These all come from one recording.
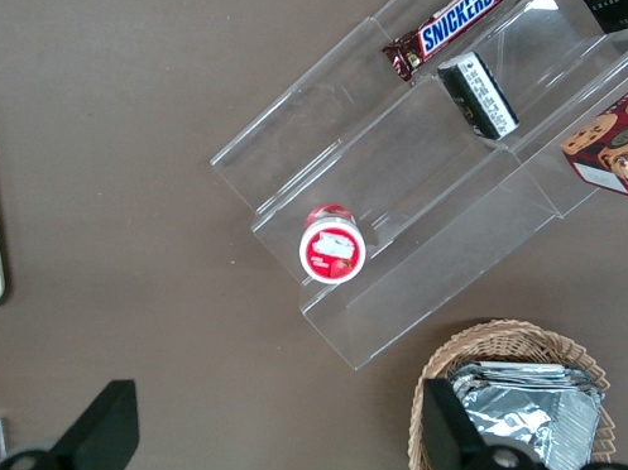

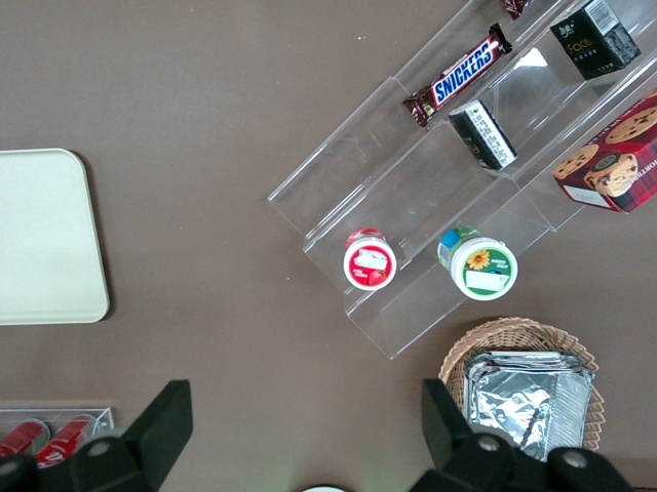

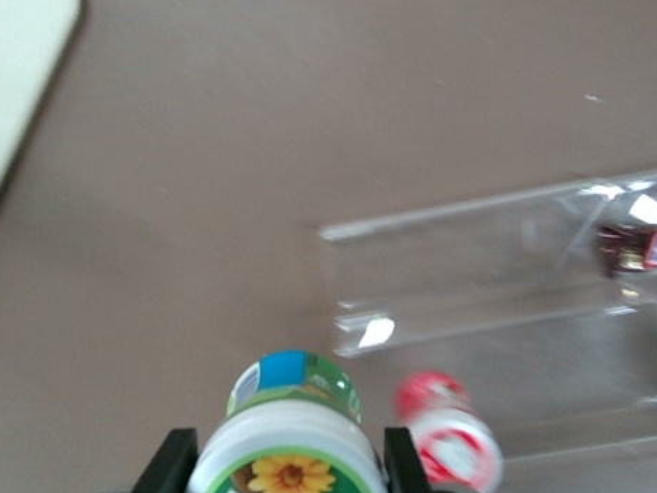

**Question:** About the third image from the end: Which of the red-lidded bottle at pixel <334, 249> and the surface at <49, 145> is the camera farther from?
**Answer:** surface at <49, 145>

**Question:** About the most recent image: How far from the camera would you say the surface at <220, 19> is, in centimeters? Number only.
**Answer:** 45.4

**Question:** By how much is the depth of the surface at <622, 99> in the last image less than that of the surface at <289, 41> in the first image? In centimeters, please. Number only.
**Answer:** 8.0

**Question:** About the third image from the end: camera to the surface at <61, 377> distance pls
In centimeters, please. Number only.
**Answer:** 63.2

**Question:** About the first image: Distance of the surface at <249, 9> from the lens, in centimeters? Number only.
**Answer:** 51.7

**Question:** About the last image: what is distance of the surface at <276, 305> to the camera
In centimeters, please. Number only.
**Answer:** 48.1

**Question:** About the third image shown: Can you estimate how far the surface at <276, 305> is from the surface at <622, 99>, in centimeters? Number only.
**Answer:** 33.4

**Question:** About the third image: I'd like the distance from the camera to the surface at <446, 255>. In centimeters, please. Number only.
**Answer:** 46.7

